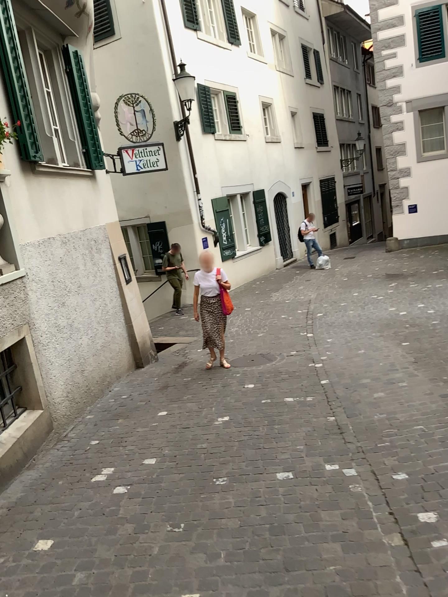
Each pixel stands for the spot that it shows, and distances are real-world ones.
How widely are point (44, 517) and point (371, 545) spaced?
1.98 m

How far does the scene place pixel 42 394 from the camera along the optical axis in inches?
176

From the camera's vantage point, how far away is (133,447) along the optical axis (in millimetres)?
4160

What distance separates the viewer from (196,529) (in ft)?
9.26

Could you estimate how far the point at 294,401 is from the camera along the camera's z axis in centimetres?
489

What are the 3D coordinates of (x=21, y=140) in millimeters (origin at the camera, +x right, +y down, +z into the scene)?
(-1853, -1426, 4531)

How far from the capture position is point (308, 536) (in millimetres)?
2648

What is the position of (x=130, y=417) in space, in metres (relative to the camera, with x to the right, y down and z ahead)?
(-0.94, 1.21, 4.99)

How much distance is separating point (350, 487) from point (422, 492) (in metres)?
0.42

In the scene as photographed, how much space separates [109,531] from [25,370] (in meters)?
1.99

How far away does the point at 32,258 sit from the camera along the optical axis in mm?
4711

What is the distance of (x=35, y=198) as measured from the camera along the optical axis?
482 centimetres

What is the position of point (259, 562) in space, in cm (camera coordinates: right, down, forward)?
(17, 133, 249)

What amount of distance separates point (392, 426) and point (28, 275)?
3.37m

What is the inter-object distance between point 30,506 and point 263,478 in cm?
157

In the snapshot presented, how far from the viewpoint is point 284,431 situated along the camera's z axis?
417 cm

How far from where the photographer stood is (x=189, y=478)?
3.48 metres
